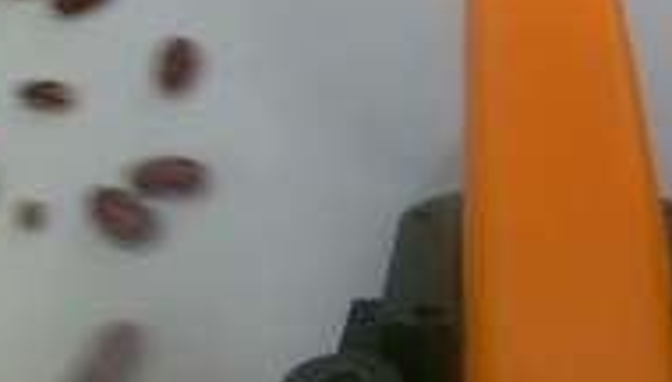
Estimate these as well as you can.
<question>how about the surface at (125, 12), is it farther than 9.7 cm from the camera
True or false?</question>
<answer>True.</answer>
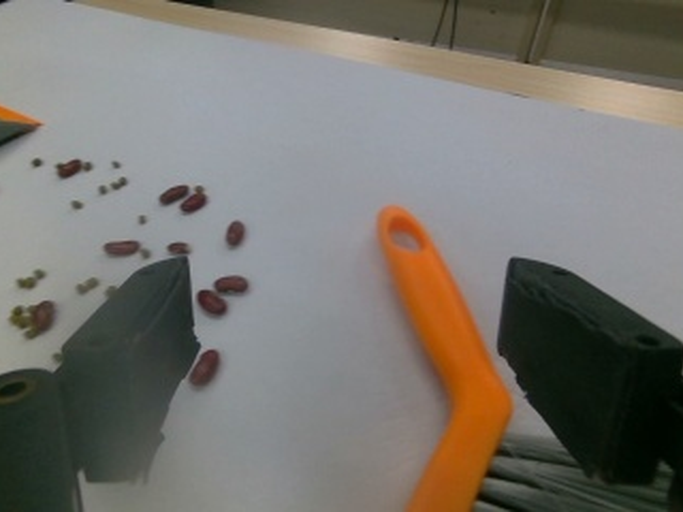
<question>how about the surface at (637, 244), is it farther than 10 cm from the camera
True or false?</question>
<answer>True.</answer>
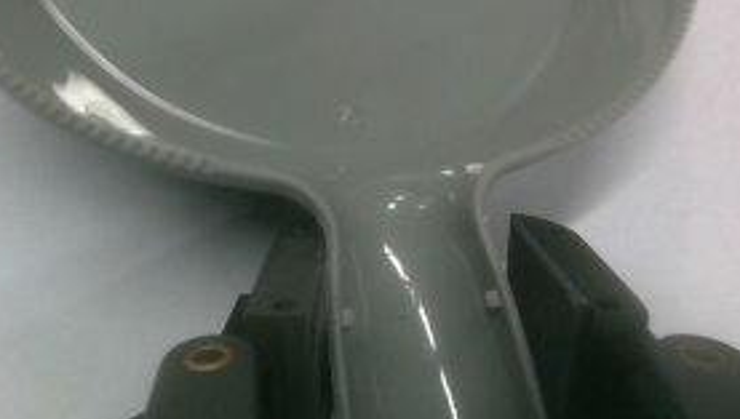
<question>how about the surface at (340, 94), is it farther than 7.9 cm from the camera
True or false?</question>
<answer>True.</answer>
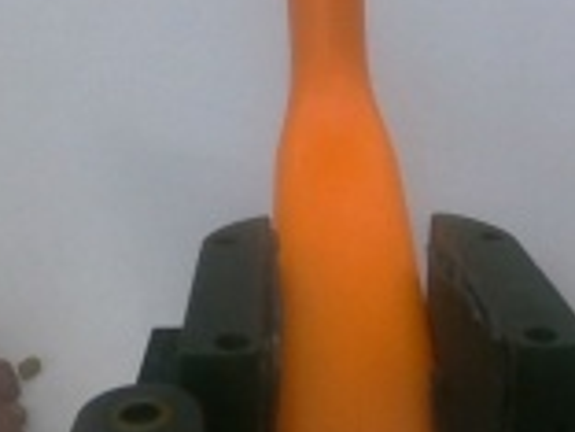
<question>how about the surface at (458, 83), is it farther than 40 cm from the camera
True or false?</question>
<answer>False.</answer>
